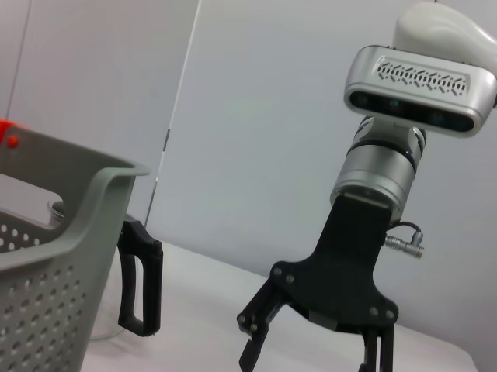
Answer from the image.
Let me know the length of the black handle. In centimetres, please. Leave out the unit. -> 10.9
